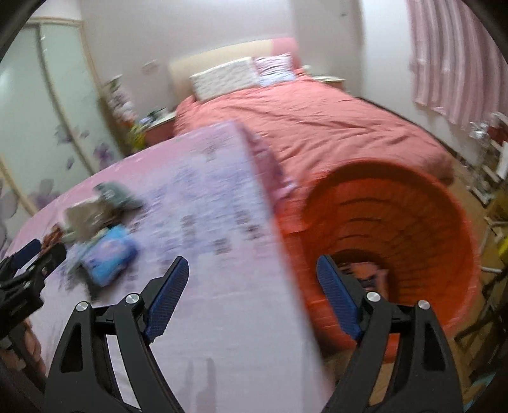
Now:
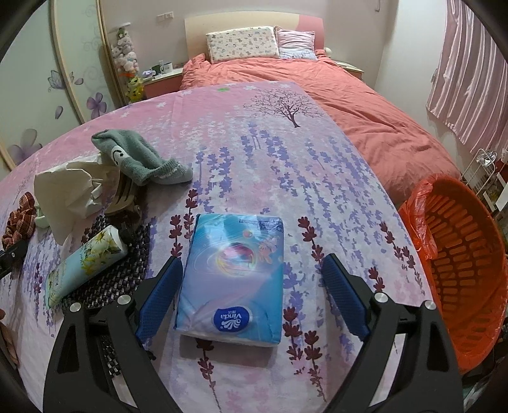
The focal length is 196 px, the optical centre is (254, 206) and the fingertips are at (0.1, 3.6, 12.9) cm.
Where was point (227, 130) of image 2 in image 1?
[170, 172]
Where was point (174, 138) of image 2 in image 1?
[142, 182]
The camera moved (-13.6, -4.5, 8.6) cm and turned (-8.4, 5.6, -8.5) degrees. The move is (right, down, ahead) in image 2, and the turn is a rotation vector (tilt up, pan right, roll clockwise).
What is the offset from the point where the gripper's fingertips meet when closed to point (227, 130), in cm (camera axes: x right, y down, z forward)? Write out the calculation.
In image 1: (170, 172)
Lens distortion: too large to triangulate
Depth by eye ≈ 20.7 cm
Right of the camera ≈ -3.0 cm
Down from the camera ≈ -8.5 cm
From the fingertips = (right, down, depth) − fingertips = (-3.0, -8.5, 20.7) − (0.1, 3.6, 12.9) = (-3.1, -12.1, 7.8) cm
Between the fingers? no
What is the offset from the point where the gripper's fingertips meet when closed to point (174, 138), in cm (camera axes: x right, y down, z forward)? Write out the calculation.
In image 1: (142, 182)
Lens distortion: too large to triangulate
Depth by eye ≈ 20.3 cm
Right of the camera ≈ -9.2 cm
Down from the camera ≈ -7.8 cm
From the fingertips = (right, down, depth) − fingertips = (-9.2, -7.8, 20.3) − (0.1, 3.6, 12.9) = (-9.3, -11.4, 7.4) cm
Between the fingers? no
